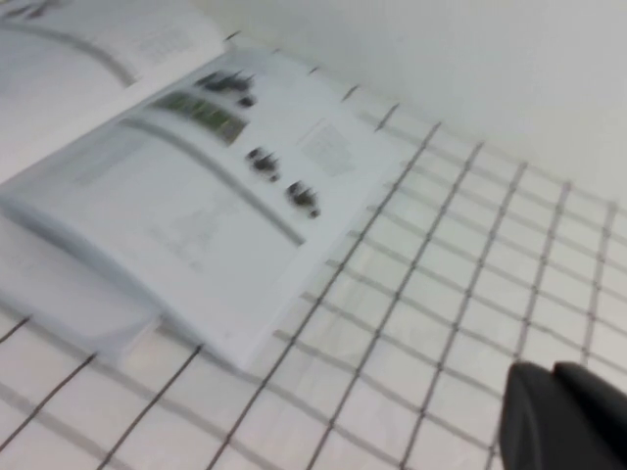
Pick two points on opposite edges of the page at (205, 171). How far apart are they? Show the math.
Real size ≈ 19.3 cm
Endpoints: (126, 115), (324, 257)
Size in pixels = √((324 - 126)² + (257 - 115)²) = 244 px
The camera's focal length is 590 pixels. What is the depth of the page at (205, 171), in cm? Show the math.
Depth = focal length · real size / size in pixels = 590 · 19.3 / 244 = 46.7 cm
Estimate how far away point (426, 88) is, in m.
0.621
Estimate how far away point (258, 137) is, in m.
0.499
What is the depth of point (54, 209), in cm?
38.1
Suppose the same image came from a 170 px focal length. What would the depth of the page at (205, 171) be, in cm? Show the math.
Depth = focal length · real size / size in pixels = 170 · 19.3 / 244 = 13.4 cm
